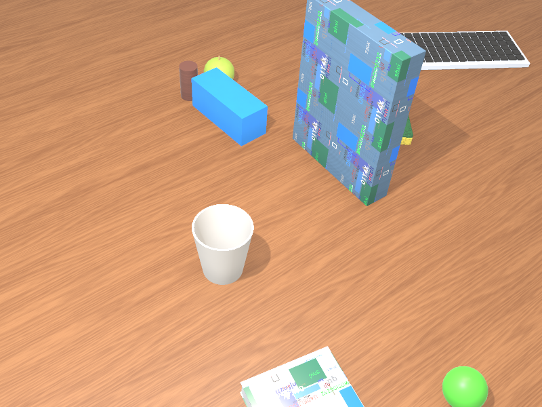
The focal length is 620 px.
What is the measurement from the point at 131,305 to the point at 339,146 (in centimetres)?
42.7

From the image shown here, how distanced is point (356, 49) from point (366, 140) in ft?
0.479

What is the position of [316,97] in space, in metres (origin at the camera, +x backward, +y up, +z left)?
(-1.048, 0.178, -0.077)

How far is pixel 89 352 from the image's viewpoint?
2.770ft

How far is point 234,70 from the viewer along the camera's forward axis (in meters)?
1.306

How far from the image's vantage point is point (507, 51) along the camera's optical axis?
4.545ft

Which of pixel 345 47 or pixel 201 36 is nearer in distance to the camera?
pixel 345 47

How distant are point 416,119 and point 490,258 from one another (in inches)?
13.79

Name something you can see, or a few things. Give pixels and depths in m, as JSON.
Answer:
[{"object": "block", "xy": [229, 106], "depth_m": 1.122}, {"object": "box", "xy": [354, 94], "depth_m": 0.962}, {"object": "ball", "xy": [465, 387], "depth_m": 0.781}, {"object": "cup", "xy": [222, 235], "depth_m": 0.946}]

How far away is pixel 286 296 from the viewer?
0.925m

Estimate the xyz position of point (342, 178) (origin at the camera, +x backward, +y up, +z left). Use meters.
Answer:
(-1.085, 0.043, -0.124)

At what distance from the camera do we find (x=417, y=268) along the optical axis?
97.4 centimetres

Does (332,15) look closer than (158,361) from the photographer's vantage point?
No

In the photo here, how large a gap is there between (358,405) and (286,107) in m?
0.636

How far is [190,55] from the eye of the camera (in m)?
1.334

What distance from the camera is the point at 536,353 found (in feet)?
2.891

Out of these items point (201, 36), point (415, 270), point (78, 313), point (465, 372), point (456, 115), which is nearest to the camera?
point (465, 372)

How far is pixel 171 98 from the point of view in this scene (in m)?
1.232
